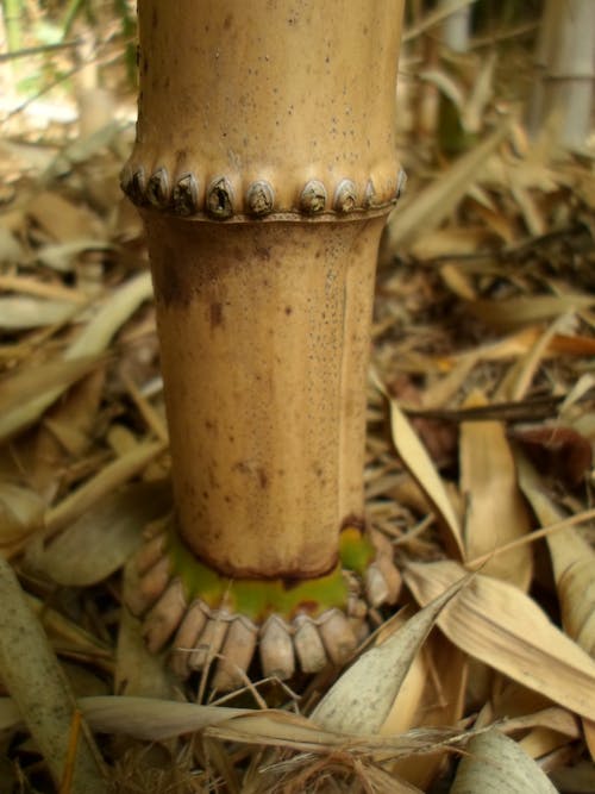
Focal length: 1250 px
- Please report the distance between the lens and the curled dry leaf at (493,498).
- Maybe 35.7 cm.
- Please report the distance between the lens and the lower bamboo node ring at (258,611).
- Maybe 29.5 cm.
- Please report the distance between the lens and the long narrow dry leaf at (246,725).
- Maybe 26.3 cm.
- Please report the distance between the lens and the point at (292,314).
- Maybe 26.5 cm.
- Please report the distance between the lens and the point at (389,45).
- Maybe 25.7 cm.
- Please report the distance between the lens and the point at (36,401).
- Maybe 38.1 cm.
